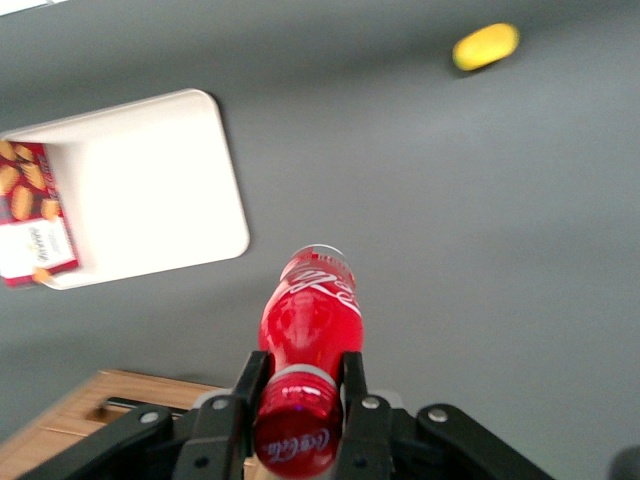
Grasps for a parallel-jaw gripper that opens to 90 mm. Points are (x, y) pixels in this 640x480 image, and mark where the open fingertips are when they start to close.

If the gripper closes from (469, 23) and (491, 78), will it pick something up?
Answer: Yes

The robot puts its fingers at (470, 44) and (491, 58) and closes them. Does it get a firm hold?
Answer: No

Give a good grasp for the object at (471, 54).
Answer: [[474, 27], [487, 73]]

